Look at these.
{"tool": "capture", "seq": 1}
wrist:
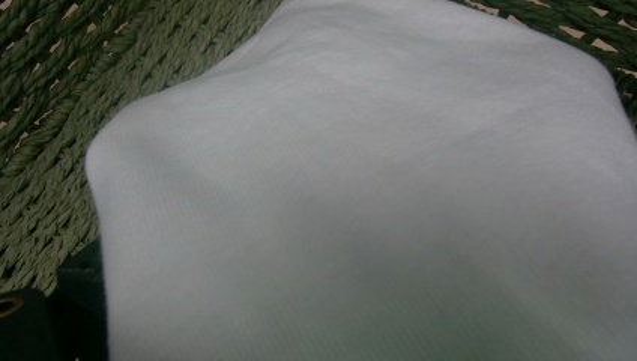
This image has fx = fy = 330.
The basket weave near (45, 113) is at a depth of 13.1 centimetres.
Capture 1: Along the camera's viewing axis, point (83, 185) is 12.5 centimetres out.
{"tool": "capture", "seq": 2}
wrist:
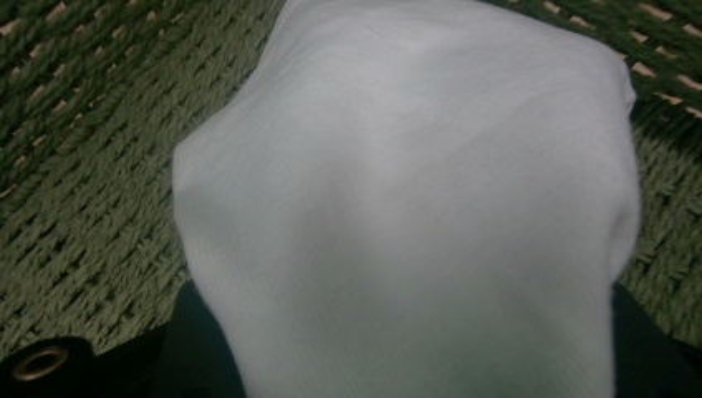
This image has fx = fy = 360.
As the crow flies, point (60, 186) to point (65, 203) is 0.7 centimetres.
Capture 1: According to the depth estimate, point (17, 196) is 12.6 centimetres from the camera.
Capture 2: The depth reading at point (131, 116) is 14.9 centimetres.
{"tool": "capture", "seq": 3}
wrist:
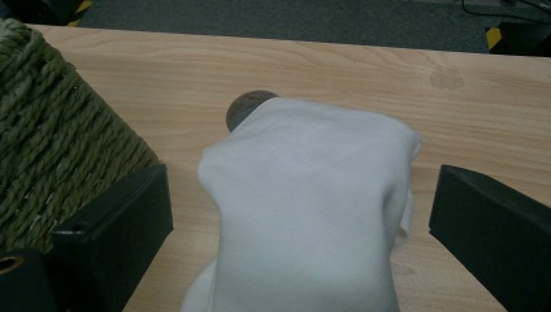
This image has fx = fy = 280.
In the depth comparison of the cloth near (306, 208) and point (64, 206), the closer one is the cloth near (306, 208).
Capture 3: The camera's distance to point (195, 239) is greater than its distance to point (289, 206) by 7.2 centimetres.
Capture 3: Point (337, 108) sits 17.4 centimetres from the camera.
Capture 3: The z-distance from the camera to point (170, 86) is 24.4 centimetres.
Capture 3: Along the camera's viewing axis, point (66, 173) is 13.1 centimetres out.
